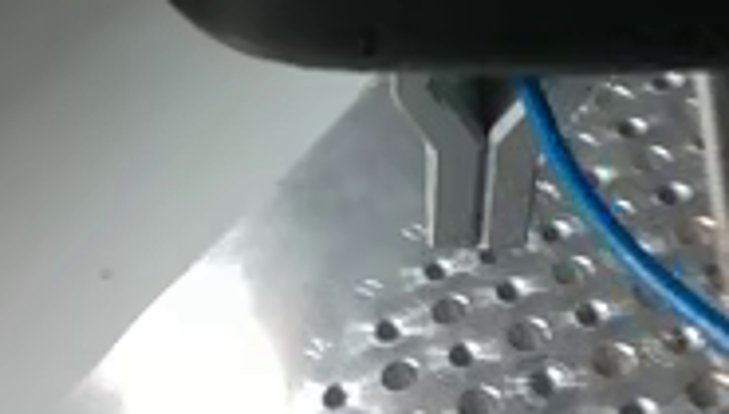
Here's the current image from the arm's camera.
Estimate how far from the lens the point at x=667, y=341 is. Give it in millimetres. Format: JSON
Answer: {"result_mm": 241}
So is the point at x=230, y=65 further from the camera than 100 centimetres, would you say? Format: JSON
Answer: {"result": true}
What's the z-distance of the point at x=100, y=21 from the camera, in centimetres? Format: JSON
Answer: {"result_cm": 204.5}
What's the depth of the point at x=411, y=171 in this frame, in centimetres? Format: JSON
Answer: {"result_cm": 30.8}
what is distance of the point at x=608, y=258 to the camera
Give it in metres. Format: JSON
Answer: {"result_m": 0.264}
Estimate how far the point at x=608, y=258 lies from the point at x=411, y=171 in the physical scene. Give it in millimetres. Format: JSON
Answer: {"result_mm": 64}
